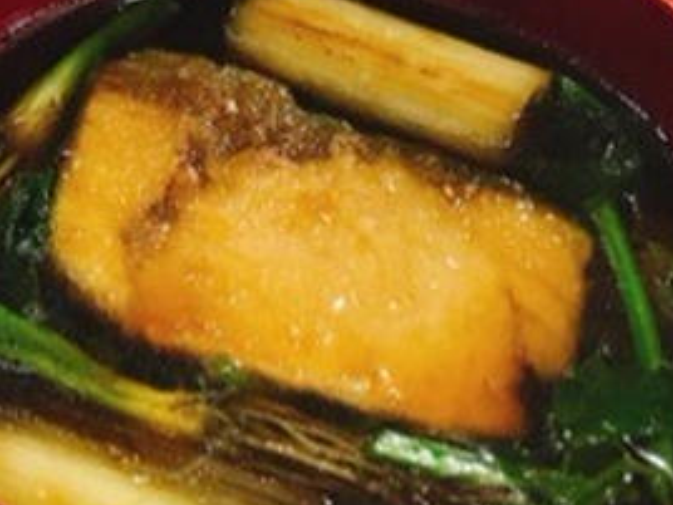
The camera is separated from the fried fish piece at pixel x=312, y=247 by 12.7in.
